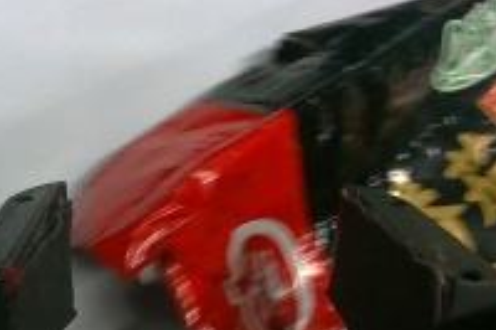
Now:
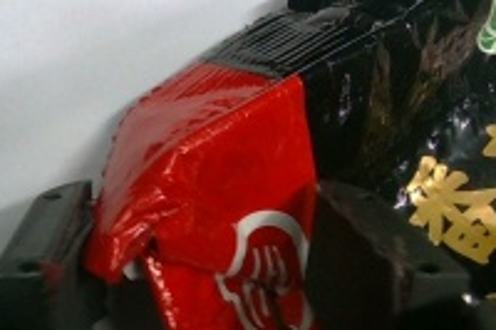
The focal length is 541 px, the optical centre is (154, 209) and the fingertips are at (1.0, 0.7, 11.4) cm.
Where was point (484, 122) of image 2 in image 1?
[442, 149]
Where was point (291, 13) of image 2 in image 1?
[274, 64]
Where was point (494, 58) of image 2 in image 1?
[446, 95]
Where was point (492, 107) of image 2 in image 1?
[448, 137]
